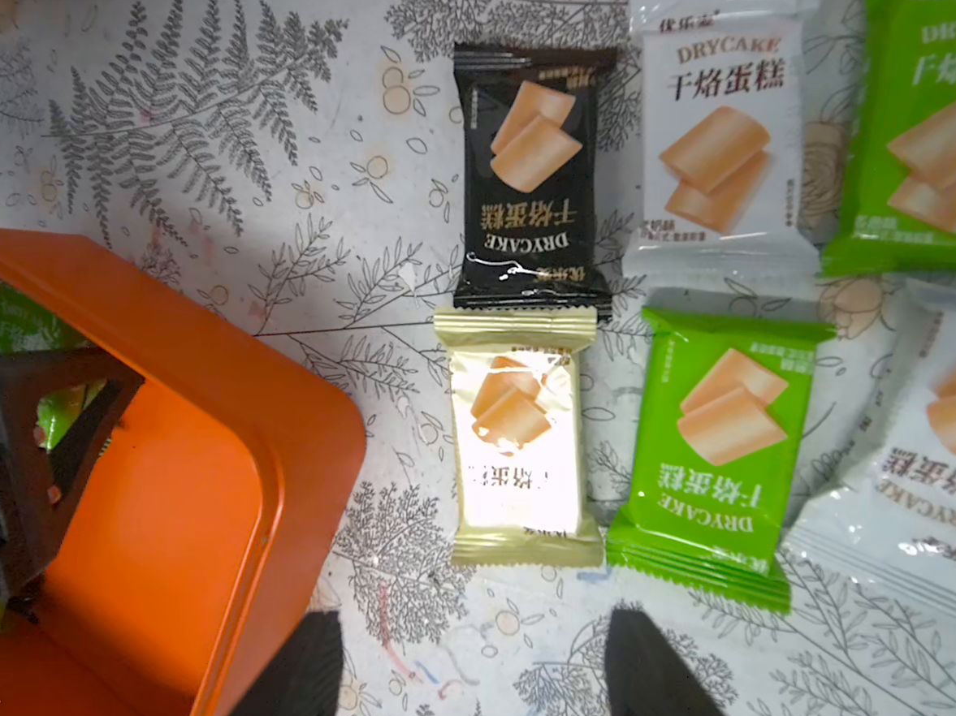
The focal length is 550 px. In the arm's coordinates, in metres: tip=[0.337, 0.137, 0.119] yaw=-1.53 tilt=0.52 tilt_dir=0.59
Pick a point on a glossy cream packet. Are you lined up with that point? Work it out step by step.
Glossy cream packet: at (526, 520)
Spot straight below the gripper: (554, 488)
Offset right in the picture ≈ -0.009 m
Offset up in the picture ≈ -0.012 m
Picture right, in the arm's axes = (cos(yaw), sin(yaw)) = (cos(-1.53), sin(-1.53)) = (0.041, -0.999)
Picture up, in the arm's axes = (-sin(yaw), cos(yaw)) = (0.999, 0.041)
Move = offset right × picture right + offset up × picture up = -0.009 × (0.041, -0.999) + (-0.012) × (0.999, 0.041) = (-0.012, 0.008) m
Goal = tip + move = (0.337, 0.137) + (-0.012, 0.008) = (0.325, 0.145) m
Distance to move = √((-0.012)² + 0.008²) = 0.014 m
Lined up (within 0.02 m)? 0.014 < 0.02, so yes
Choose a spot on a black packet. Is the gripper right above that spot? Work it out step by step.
Black packet: at (526, 266)
Spot straight below the gripper: (554, 488)
Offset right in the picture ≈ -0.009 m
Offset up in the picture ≈ 0.068 m
Picture right, in the arm's axes = (cos(yaw), sin(yaw)) = (cos(-1.53), sin(-1.53)) = (0.041, -0.999)
Picture up, in the arm's axes = (-sin(yaw), cos(yaw)) = (0.999, 0.041)
Move = offset right × picture right + offset up × picture up = -0.009 × (0.041, -0.999) + 0.068 × (0.999, 0.041) = (0.068, 0.012) m
Goal = tip + move = (0.337, 0.137) + (0.068, 0.012) = (0.405, 0.149) m
Distance to move = √(0.068² + 0.012²) = 0.069 m
Lined up (within 0.02 m)? 0.069 ≥ 0.02, so no
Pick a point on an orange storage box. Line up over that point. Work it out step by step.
Orange storage box: at (71, 709)
Spot straight below the gripper: (554, 488)
Offset right in the picture ≈ -0.220 m
Offset up in the picture ≈ -0.115 m
Picture right, in the arm's axes = (cos(yaw), sin(yaw)) = (cos(-1.53), sin(-1.53)) = (0.041, -0.999)
Picture up, in the arm's axes = (-sin(yaw), cos(yaw)) = (0.999, 0.041)
Move = offset right × picture right + offset up × picture up = -0.220 × (0.041, -0.999) + (-0.115) × (0.999, 0.041) = (-0.124, 0.215) m
Goal = tip + move = (0.337, 0.137) + (-0.124, 0.215) = (0.213, 0.352) m
Distance to move = √((-0.124)² + 0.215²) = 0.248 m
Lined up before moving (within 0.02 m)? 0.248 ≥ 0.02, so no
